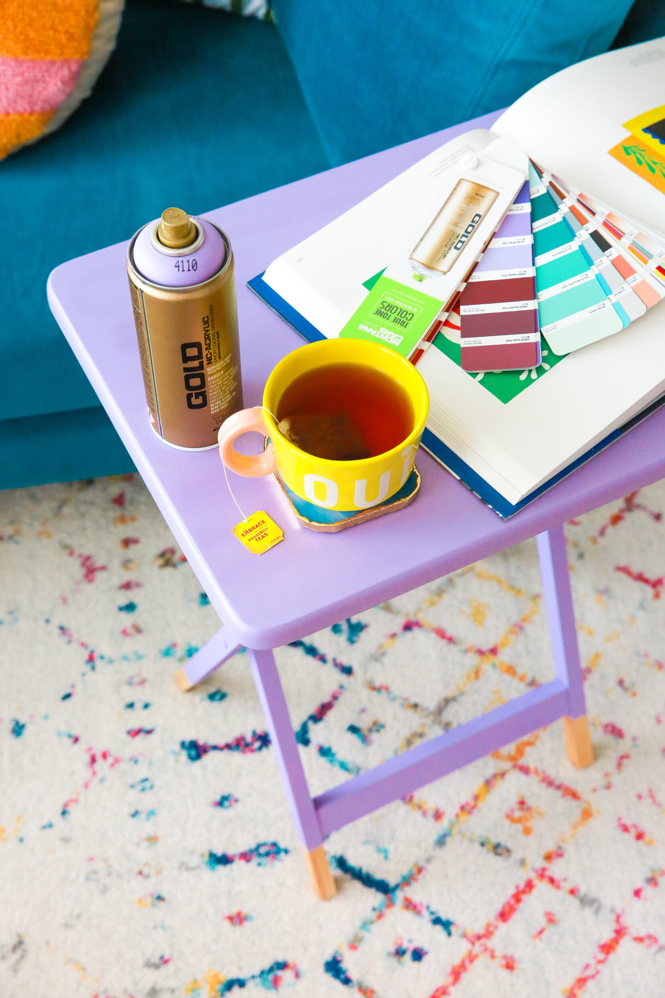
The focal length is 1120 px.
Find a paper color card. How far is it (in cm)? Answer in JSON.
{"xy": [565, 282], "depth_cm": 81.9}
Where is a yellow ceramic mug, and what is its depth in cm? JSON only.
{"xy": [318, 469], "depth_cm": 69.9}
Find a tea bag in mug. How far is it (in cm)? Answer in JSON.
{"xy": [325, 435], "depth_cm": 73.5}
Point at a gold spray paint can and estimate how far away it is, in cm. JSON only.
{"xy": [186, 327], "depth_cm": 69.0}
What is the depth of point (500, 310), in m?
0.81
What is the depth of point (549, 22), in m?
0.99
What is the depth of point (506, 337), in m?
0.80
